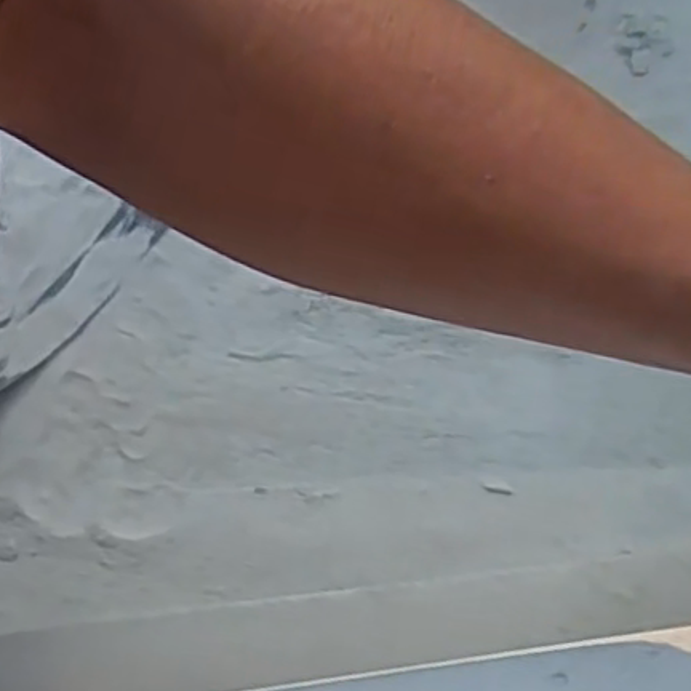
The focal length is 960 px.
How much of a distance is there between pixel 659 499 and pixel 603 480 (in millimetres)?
35

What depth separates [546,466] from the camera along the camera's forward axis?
22.94 inches

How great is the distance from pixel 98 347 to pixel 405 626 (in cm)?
28.5

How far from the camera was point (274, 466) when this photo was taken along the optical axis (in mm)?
594

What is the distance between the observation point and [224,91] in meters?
0.23

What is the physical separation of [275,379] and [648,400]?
23.6 cm

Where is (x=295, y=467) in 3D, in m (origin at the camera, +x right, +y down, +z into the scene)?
(-0.030, 0.076, 0.592)

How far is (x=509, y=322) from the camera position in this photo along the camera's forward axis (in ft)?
0.91

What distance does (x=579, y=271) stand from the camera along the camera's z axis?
24.8cm

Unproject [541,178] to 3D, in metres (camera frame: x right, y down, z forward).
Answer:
(0.049, -0.042, 0.239)

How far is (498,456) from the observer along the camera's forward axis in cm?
58.7

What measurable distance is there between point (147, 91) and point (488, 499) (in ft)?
1.31

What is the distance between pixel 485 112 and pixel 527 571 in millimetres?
292

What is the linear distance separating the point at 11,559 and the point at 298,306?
0.23m

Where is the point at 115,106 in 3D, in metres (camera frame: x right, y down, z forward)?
(-0.054, -0.057, 0.235)

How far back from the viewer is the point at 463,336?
24.21 inches

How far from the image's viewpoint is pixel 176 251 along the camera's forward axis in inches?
25.31

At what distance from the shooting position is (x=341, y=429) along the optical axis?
59.8 cm

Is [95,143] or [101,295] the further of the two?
[101,295]

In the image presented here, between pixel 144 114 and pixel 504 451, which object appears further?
pixel 504 451
